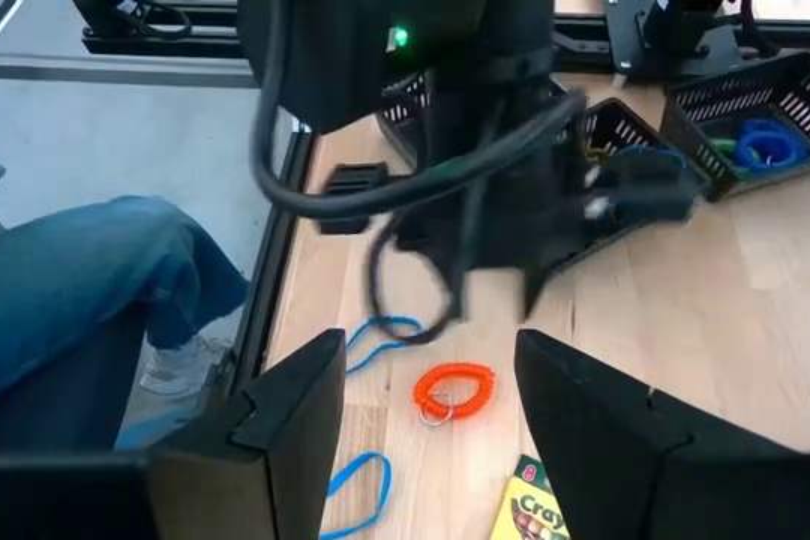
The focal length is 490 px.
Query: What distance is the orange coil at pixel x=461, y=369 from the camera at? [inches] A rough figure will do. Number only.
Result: 14
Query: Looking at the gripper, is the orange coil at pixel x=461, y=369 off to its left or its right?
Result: right
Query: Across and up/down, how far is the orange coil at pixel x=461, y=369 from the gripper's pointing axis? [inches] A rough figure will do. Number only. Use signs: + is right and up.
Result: 2, -6
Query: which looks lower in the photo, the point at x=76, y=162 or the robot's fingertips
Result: The robot's fingertips.
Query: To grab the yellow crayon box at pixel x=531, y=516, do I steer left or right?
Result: right
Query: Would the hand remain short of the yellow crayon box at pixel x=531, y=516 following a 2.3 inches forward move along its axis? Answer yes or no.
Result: Yes.
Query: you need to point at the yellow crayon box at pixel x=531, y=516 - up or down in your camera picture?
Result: down
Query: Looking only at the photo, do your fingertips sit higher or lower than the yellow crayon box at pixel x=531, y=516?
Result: Higher.
